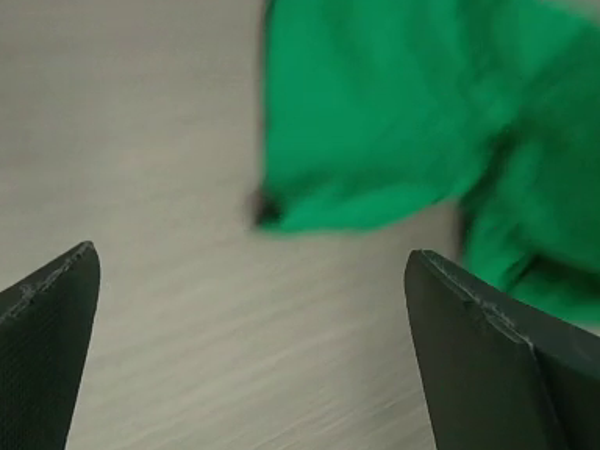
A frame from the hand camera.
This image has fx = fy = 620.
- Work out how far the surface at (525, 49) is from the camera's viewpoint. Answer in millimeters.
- 468 mm
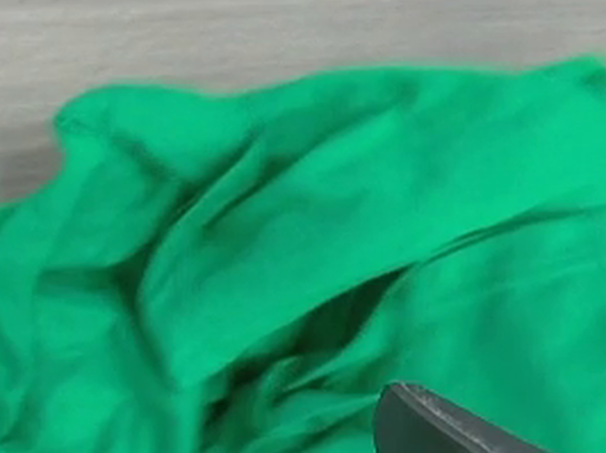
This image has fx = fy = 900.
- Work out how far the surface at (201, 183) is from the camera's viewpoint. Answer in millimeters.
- 347 mm
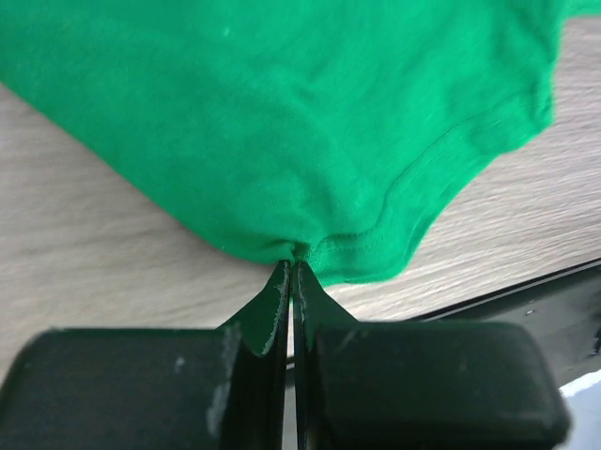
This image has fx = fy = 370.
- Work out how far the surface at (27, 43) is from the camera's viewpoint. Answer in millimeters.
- 93 mm
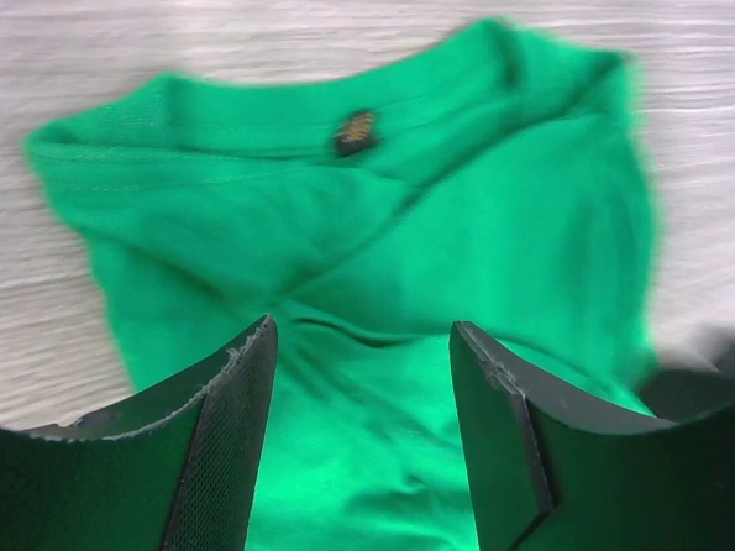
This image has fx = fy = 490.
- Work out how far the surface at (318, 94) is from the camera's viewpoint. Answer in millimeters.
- 173 mm
